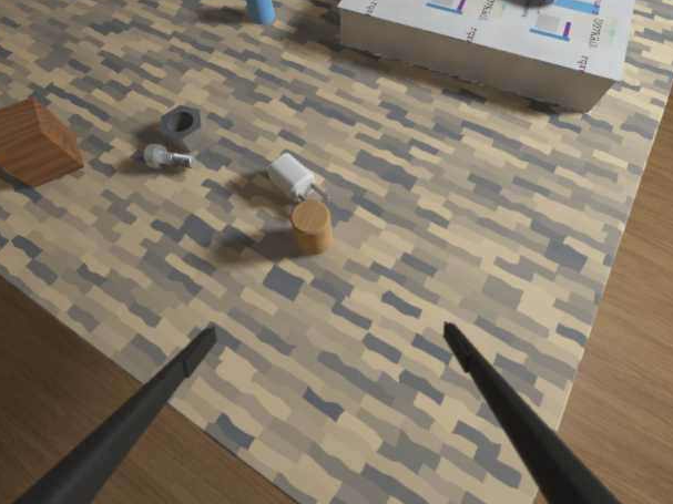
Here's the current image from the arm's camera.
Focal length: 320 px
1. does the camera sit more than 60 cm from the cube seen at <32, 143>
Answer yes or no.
No.
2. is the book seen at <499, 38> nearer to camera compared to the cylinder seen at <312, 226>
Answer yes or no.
No.
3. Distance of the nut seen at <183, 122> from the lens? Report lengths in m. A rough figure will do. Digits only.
0.28
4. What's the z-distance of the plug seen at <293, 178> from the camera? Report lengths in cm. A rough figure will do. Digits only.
24
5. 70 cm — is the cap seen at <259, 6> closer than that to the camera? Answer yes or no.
Yes.
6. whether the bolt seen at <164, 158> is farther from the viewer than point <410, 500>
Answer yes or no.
Yes.
